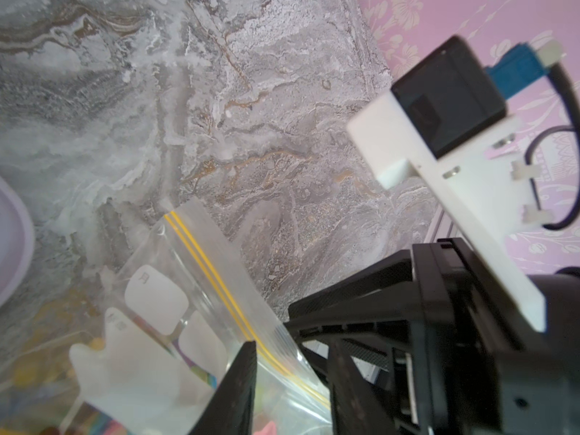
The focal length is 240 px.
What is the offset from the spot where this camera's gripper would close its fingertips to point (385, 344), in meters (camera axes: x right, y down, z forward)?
(0.037, -0.001, 0.004)

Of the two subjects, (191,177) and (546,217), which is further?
(191,177)

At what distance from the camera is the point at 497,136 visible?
0.250 ft

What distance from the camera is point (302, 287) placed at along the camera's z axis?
197 millimetres

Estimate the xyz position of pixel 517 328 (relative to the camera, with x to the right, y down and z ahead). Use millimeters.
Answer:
(65, 30, 70)

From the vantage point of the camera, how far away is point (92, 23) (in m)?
0.14

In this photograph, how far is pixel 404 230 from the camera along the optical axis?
0.30 m

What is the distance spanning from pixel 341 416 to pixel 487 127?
0.10 m

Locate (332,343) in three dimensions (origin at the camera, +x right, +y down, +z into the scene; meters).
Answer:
(0.016, 0.044, 0.091)

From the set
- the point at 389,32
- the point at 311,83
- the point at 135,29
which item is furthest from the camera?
the point at 389,32

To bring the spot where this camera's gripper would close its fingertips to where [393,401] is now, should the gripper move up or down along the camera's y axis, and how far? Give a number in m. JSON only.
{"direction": "down", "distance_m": 0.025}

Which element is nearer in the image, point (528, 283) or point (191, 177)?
point (528, 283)

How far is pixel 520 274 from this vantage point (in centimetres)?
7.8

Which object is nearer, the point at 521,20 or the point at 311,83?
the point at 311,83

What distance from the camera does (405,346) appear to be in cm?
9.0

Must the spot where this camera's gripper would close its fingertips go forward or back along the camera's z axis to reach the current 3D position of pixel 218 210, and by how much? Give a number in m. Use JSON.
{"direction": "forward", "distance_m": 0.070}

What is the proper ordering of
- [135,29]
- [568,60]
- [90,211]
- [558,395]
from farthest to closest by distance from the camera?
[568,60] → [135,29] → [90,211] → [558,395]

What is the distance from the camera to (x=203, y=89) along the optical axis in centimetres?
17.3

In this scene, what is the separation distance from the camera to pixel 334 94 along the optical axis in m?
0.26

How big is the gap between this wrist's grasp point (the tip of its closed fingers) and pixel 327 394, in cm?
6.7

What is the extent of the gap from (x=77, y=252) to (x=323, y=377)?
136 mm

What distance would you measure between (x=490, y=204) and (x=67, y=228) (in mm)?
187

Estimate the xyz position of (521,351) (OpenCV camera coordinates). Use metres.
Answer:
(0.060, 0.033, 0.063)

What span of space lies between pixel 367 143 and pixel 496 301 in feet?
0.22

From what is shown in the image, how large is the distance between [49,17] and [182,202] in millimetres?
111

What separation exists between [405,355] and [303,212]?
0.13 m

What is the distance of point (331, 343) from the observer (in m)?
0.09
